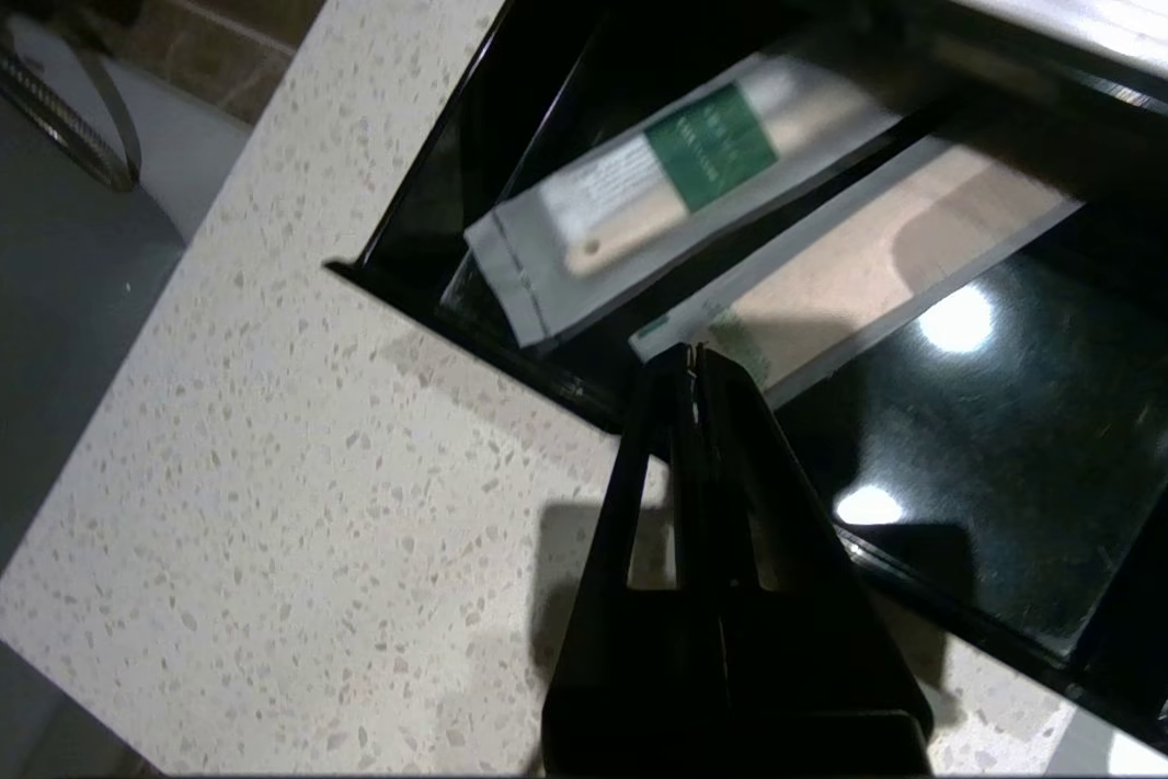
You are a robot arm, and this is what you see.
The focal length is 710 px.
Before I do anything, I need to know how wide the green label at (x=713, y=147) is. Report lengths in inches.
1.1
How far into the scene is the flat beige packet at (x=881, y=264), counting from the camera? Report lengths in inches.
7.2
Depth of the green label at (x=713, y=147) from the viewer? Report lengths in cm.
18.8
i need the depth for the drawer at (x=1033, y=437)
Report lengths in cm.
18.7
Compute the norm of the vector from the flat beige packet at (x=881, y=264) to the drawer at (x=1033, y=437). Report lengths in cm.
6.2
